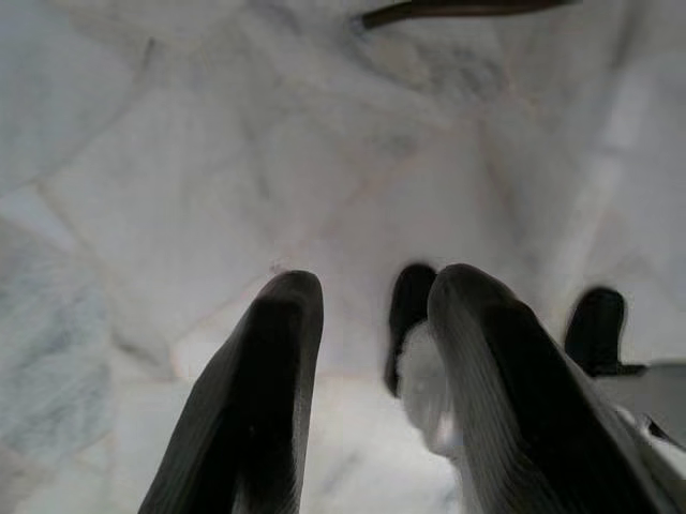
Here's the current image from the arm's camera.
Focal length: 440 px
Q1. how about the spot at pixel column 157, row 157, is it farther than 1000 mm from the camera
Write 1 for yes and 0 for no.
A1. 0

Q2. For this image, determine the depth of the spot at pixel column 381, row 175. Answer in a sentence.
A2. That's 669 mm.

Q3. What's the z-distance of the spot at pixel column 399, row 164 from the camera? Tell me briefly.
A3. 665 mm from the camera.

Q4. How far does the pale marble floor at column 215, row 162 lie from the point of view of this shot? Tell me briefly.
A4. Around 668 mm.

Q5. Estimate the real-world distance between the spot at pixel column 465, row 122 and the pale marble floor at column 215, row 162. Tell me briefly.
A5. ~383 mm

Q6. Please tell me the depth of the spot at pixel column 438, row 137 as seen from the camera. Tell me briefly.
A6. 660 mm from the camera.

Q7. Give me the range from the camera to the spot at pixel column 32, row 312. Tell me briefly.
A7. Estimated at 675 mm.

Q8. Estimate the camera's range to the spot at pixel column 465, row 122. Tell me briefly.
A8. Somewhere near 658 mm.

